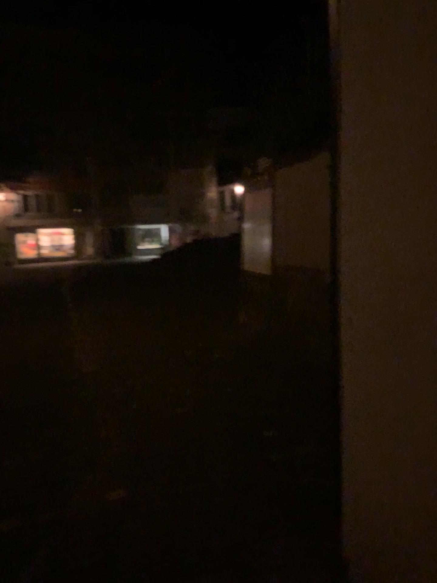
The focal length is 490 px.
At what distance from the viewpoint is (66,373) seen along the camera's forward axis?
4.93 meters

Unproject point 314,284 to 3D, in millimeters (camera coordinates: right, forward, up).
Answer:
(906, 4602, 4)

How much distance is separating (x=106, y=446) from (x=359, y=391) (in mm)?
2233

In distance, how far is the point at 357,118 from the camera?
4.93ft

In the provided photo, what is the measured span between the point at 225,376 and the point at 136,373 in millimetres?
891

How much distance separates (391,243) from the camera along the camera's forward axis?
1.38 meters

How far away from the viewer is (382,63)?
136 cm

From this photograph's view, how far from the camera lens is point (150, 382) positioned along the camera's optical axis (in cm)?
461

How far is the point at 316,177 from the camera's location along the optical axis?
449 cm

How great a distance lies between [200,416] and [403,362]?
8.55 feet

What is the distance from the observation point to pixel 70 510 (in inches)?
103

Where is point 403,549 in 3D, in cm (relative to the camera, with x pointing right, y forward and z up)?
(54, 144, -77)

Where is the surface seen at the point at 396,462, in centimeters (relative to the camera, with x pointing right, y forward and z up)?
(52, 143, -52)

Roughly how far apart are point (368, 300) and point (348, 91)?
66 cm

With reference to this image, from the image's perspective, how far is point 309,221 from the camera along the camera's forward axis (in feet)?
15.6

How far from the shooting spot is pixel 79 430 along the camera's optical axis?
3596 millimetres
